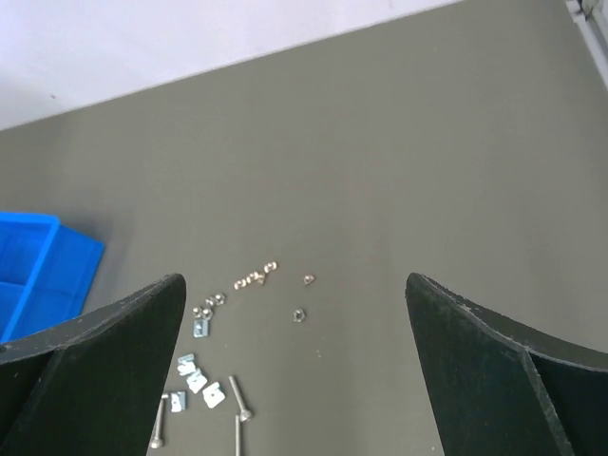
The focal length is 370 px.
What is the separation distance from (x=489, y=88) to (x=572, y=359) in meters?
0.473

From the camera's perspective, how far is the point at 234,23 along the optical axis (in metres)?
0.542

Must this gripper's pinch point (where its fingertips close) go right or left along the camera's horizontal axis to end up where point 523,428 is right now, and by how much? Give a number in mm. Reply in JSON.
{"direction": "right", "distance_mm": 46}

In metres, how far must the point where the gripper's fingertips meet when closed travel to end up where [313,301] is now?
0.274

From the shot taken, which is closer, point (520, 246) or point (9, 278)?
point (520, 246)

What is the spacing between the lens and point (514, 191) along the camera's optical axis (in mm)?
398

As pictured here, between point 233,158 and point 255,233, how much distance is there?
127 mm

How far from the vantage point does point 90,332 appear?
87 millimetres

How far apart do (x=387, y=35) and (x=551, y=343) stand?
0.553 metres

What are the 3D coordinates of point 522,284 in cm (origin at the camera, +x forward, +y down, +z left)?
(36.2, 5.2, -21.4)

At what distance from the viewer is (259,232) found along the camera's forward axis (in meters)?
0.472

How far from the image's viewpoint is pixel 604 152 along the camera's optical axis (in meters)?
0.385

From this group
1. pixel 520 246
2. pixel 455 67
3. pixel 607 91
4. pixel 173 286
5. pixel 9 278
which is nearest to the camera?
pixel 173 286

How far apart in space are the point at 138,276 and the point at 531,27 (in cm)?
60.9

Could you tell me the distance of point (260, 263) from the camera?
455mm

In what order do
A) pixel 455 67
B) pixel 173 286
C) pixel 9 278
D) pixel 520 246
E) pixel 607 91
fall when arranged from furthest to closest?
pixel 9 278
pixel 455 67
pixel 607 91
pixel 520 246
pixel 173 286

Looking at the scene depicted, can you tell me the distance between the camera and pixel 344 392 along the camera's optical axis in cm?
37.2

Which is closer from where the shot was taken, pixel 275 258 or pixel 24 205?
pixel 275 258

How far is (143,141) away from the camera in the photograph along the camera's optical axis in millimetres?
601

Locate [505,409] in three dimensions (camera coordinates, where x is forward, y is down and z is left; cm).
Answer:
(7.6, 3.7, -4.2)

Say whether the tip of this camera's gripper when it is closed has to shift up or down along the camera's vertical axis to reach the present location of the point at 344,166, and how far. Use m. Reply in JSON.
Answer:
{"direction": "up", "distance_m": 0.102}

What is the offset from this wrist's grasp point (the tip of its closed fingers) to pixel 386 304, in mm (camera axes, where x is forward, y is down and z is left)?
(244, 57, -91)

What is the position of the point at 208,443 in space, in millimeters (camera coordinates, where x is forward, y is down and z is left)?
(392, 225, 101)

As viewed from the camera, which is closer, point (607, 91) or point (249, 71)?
point (607, 91)

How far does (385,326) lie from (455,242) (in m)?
0.116

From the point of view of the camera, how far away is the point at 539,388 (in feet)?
0.213

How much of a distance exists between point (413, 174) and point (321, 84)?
0.203m
